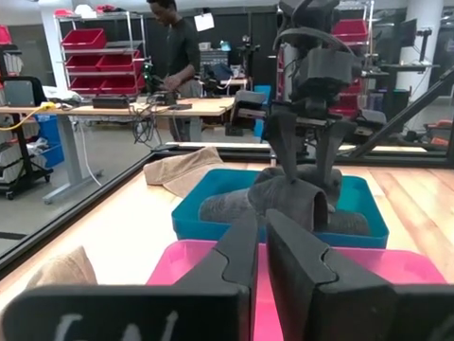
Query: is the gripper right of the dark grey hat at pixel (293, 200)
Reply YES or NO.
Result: NO.
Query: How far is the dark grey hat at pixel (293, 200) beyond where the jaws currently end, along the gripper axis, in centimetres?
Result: 22.1 centimetres.
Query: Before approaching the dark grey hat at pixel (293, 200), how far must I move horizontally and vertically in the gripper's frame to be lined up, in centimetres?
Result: 5.6 centimetres to the right and 9.2 centimetres down.
